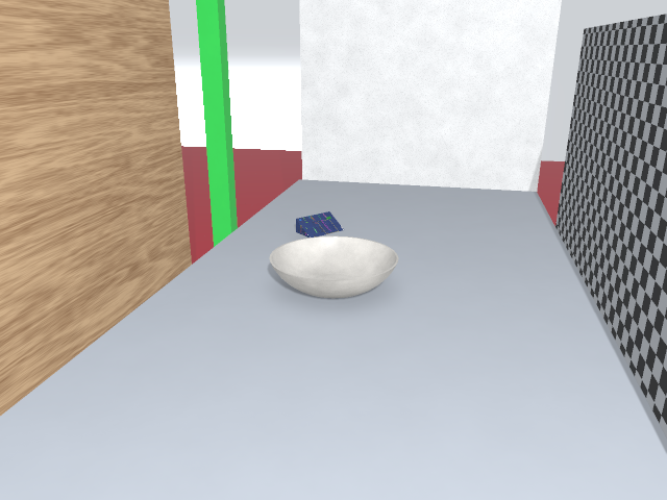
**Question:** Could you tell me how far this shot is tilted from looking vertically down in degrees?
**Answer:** 70

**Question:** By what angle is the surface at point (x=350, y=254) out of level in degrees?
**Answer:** 47

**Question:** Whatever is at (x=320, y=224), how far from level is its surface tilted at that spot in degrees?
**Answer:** 30

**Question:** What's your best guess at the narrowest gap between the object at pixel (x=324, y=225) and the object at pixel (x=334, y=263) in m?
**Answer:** 0.143

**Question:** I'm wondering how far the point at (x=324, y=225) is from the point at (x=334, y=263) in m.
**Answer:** 0.207

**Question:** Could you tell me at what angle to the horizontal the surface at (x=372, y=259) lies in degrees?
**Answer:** 48

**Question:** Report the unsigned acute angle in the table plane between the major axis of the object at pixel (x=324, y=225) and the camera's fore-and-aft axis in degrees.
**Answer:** 51

